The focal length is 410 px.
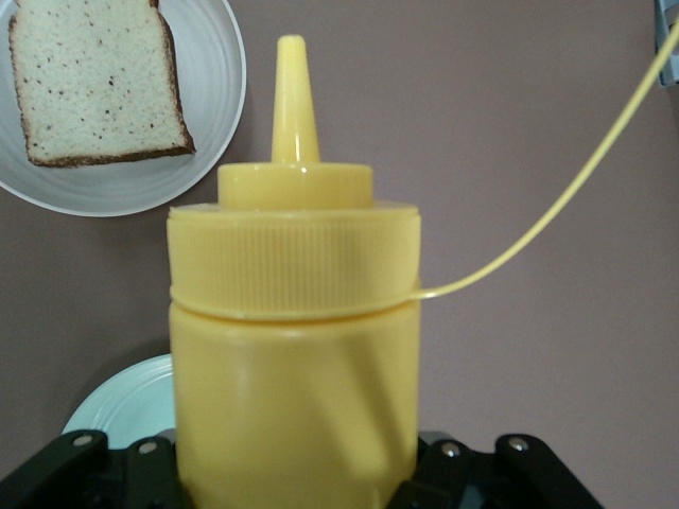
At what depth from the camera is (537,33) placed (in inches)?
13.27

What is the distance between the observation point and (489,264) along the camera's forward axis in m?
0.344

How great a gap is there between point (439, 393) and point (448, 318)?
6.4 cm

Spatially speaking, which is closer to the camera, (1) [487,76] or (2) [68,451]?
(2) [68,451]

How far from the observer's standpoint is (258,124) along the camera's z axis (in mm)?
311

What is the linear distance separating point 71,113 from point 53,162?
0.118 ft

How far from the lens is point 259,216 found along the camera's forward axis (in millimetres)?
73

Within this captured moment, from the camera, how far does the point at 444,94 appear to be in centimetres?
33.0

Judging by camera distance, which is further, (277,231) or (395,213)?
(395,213)

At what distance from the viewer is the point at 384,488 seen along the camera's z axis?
0.296 ft

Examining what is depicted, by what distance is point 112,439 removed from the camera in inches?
11.73

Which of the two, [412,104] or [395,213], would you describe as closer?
[395,213]

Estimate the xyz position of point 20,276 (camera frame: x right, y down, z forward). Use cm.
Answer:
(-23.3, 1.4, 29.5)

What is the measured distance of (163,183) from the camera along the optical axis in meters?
0.289

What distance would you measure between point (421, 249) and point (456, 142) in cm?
9.2

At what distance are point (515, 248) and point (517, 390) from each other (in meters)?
0.124

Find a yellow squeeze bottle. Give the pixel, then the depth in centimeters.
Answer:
(293, 318), 7.6 centimeters

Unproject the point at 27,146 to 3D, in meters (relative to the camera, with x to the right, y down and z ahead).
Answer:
(-0.215, -0.075, 0.277)
